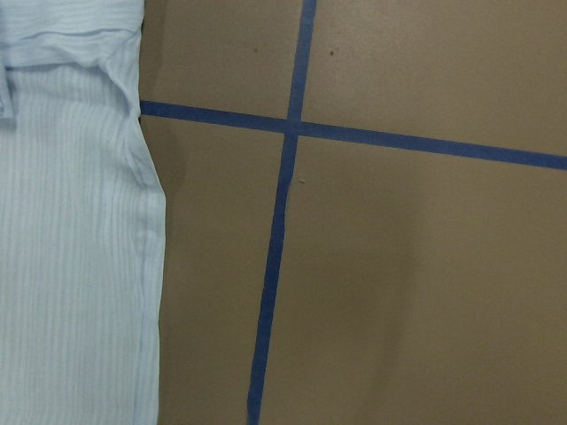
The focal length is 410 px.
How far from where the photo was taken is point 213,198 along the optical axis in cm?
28.5

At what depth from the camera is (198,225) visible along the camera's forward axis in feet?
0.932

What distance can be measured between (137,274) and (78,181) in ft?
0.250

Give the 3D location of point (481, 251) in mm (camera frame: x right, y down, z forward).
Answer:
(138, 28, 286)

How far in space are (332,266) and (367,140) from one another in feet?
0.302

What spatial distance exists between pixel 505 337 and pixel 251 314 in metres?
0.177

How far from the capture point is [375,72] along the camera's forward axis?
293 millimetres

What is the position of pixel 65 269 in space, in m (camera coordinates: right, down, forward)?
(-0.150, 0.040, 0.279)

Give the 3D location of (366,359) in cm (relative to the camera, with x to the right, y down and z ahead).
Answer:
(5.6, 10.1, 28.0)

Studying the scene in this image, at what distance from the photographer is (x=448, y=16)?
29.6 centimetres

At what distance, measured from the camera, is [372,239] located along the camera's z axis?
285 mm

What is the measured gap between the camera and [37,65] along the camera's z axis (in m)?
0.283

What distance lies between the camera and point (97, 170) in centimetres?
28.1

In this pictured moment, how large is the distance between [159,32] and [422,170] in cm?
21.0

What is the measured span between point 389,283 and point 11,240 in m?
0.261

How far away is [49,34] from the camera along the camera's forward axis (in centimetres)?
28.0

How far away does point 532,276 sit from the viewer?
0.940 ft

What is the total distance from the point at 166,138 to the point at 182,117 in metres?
0.019
